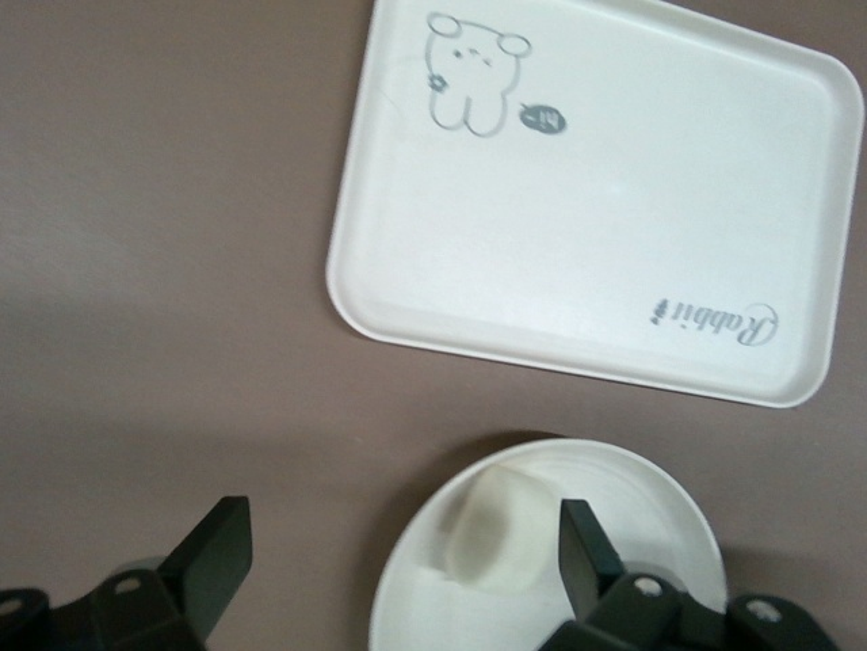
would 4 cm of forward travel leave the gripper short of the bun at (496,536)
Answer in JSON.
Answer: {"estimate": true}
